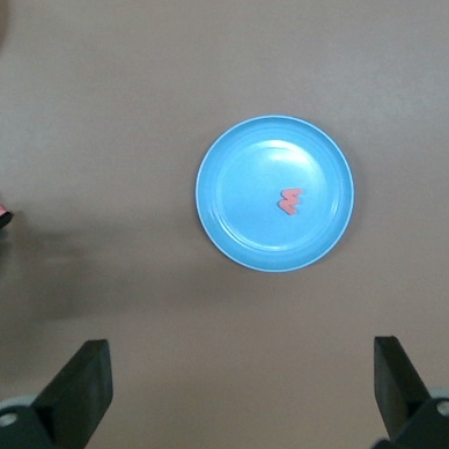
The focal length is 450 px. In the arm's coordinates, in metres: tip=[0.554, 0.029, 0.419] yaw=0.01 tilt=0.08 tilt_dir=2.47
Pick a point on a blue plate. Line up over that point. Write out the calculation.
Blue plate: at (274, 182)
Where the gripper would land: (282, 206)
Gap right in the image ~ -0.010 m
Gap up in the image ~ 0.031 m
Image right, in the arm's axes = (cos(yaw), sin(yaw)) = (cos(0.01), sin(0.01)) = (1.000, 0.010)
Image up, in the arm's axes = (-sin(yaw), cos(yaw)) = (-0.010, 1.000)
Move = gap right * image right + gap up * image up = -0.010 * (1.000, 0.010) + 0.031 * (-0.010, 1.000) = (-0.010, 0.031) m
New position = tip + move = (0.554, 0.029) + (-0.010, 0.031) = (0.544, 0.060) m
Distance to move = sqrt((-0.010)**2 + 0.031**2) = 0.033 m
Lined up to begin with (within 0.02 m)? 0.033 >= 0.02, so no
